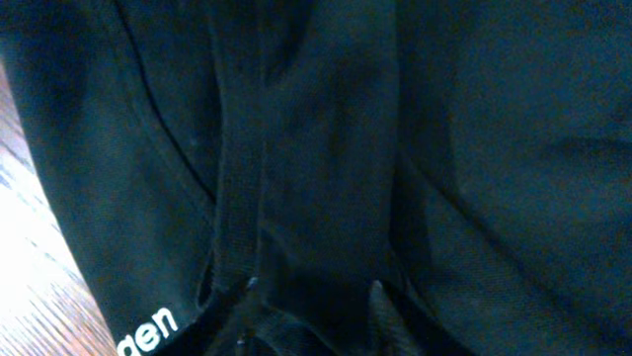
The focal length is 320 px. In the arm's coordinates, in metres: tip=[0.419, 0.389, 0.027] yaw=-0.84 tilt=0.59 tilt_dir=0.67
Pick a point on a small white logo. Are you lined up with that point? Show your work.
Small white logo: at (145, 337)
Spot straight below the gripper: (310, 283)
Error right in the picture ≈ -0.060 m
Error up in the picture ≈ -0.021 m
Picture right, in the arm's axes = (cos(yaw), sin(yaw)) = (cos(-0.84), sin(-0.84)) = (0.667, -0.745)
Picture up, in the arm's axes = (-sin(yaw), cos(yaw)) = (0.745, 0.667)
Move = error right * picture right + error up * picture up = -0.060 * (0.667, -0.745) + (-0.021) * (0.745, 0.667) = (-0.056, 0.031) m
Goal = tip + move = (0.419, 0.389) + (-0.056, 0.031) = (0.363, 0.420) m
Distance to move = sqrt((-0.056)^2 + 0.031^2) = 0.064 m
Lined up (within 0.02 m)? 0.064 >= 0.02, so no
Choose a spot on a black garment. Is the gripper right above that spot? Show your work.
Black garment: at (323, 147)
Spot straight below the gripper: (310, 283)
Error right in the picture ≈ 0.005 m
Error up in the picture ≈ 0.049 m
Picture right, in the arm's axes = (cos(yaw), sin(yaw)) = (cos(-0.84), sin(-0.84)) = (0.667, -0.745)
Picture up, in the arm's axes = (-sin(yaw), cos(yaw)) = (0.745, 0.667)
Move = error right * picture right + error up * picture up = 0.005 * (0.667, -0.745) + 0.049 * (0.745, 0.667) = (0.040, 0.029) m
Goal = tip + move = (0.419, 0.389) + (0.040, 0.029) = (0.459, 0.418) m
Distance to move = sqrt(0.040^2 + 0.029^2) = 0.049 m
Lined up (within 0.02 m)? 0.049 >= 0.02, so no
